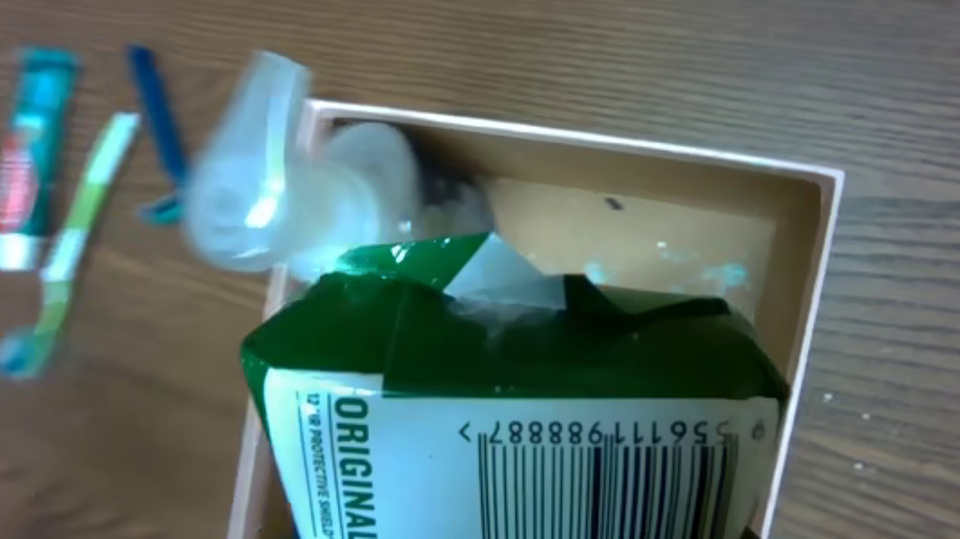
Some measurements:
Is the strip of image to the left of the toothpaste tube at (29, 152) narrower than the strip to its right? Yes
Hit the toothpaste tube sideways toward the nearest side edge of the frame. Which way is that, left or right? Left
